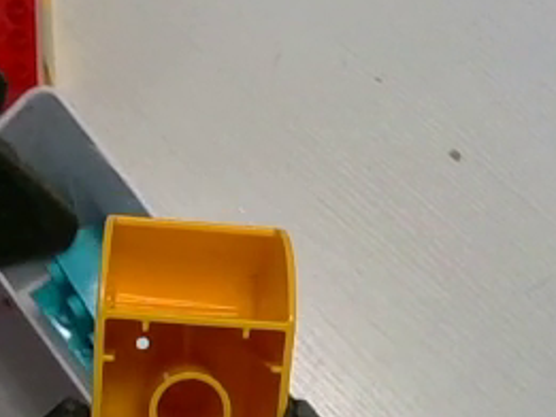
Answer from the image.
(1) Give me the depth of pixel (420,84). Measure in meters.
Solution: 0.446
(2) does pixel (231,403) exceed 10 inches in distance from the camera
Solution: nope
